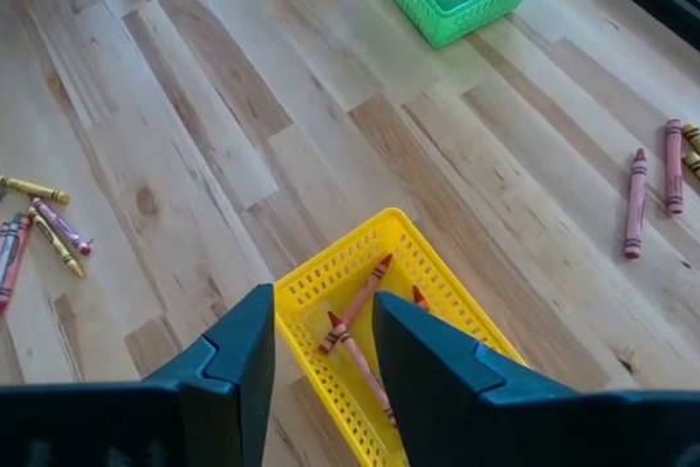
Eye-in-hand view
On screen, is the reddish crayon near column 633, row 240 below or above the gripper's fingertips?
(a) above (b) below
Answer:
a
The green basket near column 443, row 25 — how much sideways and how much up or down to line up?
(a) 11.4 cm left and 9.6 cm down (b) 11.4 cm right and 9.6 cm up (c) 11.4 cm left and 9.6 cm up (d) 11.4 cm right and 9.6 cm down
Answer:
b
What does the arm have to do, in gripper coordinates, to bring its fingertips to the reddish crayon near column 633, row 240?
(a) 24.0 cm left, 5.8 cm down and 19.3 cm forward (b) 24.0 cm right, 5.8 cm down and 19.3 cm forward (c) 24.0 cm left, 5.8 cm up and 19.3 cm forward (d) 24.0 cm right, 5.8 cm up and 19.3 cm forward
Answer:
b
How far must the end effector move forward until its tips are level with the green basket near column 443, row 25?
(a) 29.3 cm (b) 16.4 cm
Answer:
a
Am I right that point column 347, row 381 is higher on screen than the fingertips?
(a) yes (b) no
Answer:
b
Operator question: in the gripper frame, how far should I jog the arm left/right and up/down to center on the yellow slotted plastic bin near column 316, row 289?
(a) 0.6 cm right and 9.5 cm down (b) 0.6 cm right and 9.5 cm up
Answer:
a
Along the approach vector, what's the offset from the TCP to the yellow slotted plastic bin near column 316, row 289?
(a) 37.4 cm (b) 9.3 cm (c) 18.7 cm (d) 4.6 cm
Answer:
c
